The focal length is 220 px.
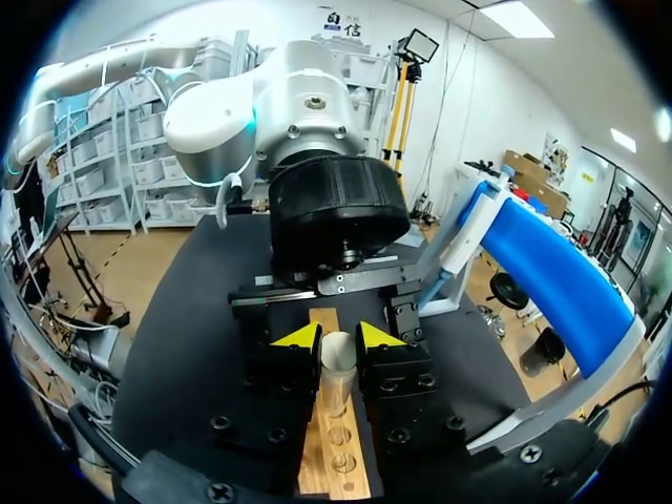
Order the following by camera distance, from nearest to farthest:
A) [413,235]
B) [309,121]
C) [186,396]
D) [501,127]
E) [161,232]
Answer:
[309,121]
[186,396]
[413,235]
[161,232]
[501,127]

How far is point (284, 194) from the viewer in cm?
8.9

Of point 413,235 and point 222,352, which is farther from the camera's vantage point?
point 413,235

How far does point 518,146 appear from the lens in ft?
7.488

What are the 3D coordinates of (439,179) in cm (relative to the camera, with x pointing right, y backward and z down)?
(122.3, -246.5, -82.5)

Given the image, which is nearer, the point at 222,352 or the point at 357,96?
the point at 222,352

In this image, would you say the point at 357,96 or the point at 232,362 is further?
the point at 357,96

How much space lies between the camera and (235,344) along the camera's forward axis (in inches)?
11.69

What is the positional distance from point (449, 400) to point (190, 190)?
2328 millimetres

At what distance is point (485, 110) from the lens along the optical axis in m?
1.980

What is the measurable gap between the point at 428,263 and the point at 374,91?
2.021m

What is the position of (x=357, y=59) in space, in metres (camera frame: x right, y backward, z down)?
(0.128, -1.231, -1.407)

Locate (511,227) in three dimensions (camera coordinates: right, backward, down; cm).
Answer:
(18.9, -19.1, -2.0)

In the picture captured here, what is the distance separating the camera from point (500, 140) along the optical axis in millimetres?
2225

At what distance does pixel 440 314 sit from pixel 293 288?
35.7 centimetres

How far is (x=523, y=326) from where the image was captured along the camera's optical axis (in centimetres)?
126.2

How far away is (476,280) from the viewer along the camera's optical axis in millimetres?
1706

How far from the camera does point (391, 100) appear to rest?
138.5 centimetres

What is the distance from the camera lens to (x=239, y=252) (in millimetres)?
493

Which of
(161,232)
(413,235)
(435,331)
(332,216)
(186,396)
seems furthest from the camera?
(161,232)

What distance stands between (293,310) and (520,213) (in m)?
0.374

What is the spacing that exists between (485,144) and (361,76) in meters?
1.990

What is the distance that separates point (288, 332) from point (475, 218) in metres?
0.315
